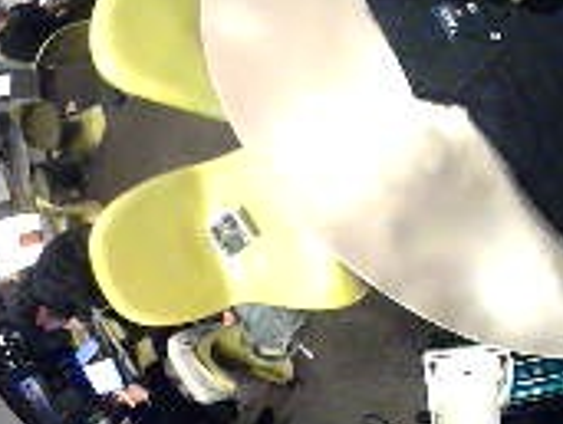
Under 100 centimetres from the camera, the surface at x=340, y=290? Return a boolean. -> true
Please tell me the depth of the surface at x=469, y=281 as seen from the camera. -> ~20.5 centimetres
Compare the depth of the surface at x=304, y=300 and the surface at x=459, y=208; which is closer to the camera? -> the surface at x=459, y=208
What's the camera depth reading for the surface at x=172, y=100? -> ~43.0 centimetres
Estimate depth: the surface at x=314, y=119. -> ~26.2 centimetres
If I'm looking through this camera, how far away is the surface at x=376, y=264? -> ~25.5 centimetres
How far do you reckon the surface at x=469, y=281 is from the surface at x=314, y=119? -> ~23.4 centimetres
